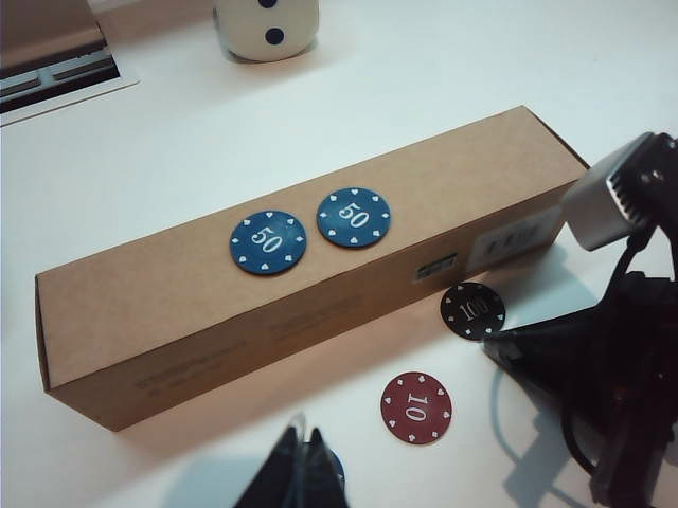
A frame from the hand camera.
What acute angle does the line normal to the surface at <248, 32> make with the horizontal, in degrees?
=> about 1 deg
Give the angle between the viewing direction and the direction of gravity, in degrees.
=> about 32 deg
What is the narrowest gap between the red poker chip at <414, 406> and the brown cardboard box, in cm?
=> about 4 centimetres
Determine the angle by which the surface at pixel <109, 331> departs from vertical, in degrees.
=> about 89 deg
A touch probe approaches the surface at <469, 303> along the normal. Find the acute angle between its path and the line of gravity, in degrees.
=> about 0 deg
